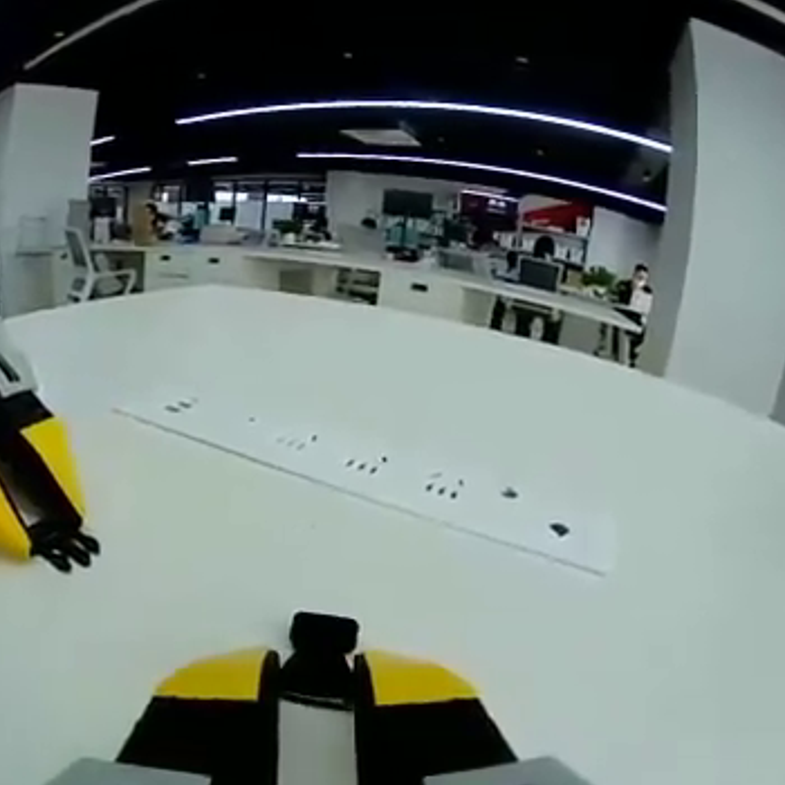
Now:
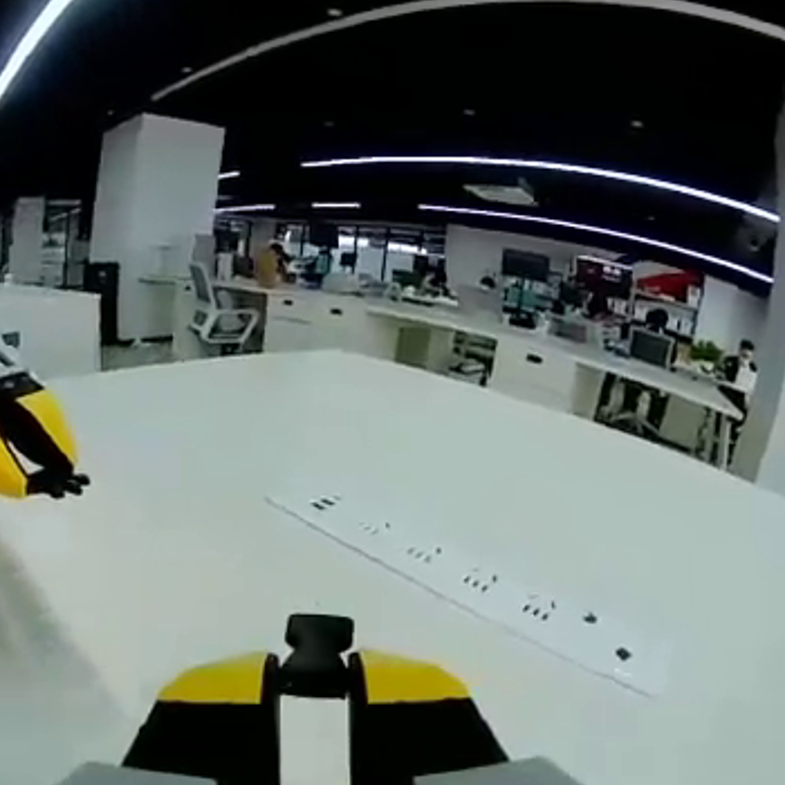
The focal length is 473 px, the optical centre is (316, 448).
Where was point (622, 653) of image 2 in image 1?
[558, 529]
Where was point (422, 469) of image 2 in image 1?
[297, 369]
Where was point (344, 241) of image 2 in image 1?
[222, 196]
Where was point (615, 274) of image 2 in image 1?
[500, 207]
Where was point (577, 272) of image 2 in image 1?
[461, 208]
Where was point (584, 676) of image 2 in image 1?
[526, 559]
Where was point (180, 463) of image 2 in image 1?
hidden
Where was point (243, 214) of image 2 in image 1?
[119, 179]
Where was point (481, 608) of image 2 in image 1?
[374, 493]
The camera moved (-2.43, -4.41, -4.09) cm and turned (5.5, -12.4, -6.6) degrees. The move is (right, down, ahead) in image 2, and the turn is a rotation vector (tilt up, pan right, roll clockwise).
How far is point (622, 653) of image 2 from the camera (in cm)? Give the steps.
In image 1: (558, 529)
Lens distortion: too large to triangulate
Depth by eye ≈ 20.5 cm
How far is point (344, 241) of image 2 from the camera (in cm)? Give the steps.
In image 1: (222, 196)
Lens distortion: too large to triangulate
Depth by eye ≈ 493.9 cm
